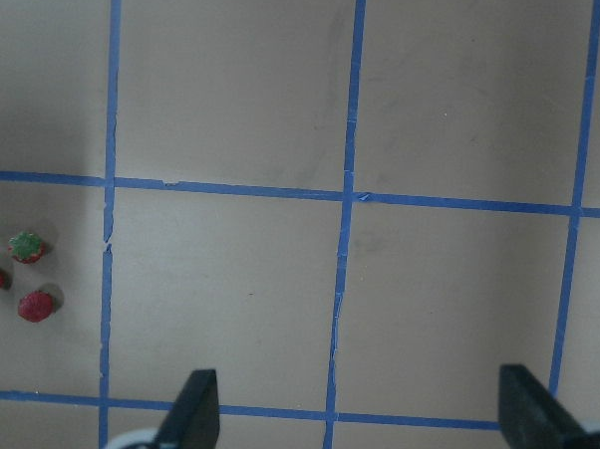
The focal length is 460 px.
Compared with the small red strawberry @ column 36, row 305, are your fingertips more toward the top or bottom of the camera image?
The fingertips are nearer the bottom of the camera image than the small red strawberry @ column 36, row 305.
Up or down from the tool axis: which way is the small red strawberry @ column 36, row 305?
Move down.
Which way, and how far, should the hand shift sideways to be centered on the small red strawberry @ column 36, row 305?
302 millimeters left, more or less.
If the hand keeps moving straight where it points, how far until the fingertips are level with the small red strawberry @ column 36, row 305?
Around 297 millimeters forward.
